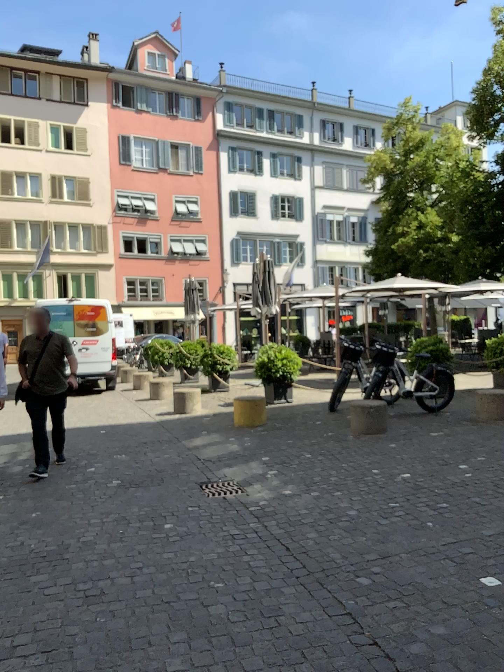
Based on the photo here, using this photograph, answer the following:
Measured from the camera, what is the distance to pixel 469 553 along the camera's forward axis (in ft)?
11.2

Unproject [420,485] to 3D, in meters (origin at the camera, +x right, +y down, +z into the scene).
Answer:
(1.44, 1.31, 4.86)

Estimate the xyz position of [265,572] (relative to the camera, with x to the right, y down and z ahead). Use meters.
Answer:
(0.07, 1.40, 3.32)

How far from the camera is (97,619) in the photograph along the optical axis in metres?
2.79

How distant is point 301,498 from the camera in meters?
4.74

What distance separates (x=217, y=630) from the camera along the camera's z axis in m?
2.68

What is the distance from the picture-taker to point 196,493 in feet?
16.4

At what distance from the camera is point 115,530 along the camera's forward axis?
4.08 meters

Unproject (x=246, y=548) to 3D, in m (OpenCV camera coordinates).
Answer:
(-0.04, 1.40, 3.69)

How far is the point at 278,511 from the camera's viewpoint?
4.43m

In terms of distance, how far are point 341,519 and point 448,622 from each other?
1514mm

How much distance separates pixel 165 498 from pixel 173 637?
2254 millimetres

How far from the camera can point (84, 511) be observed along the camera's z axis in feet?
14.8

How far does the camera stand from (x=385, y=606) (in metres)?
2.86
